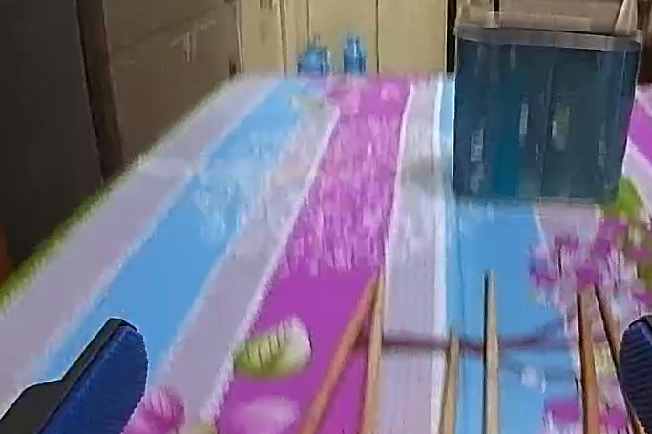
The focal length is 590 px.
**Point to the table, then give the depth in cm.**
x=287, y=189, 51.4 centimetres

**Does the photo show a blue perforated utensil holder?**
Yes.

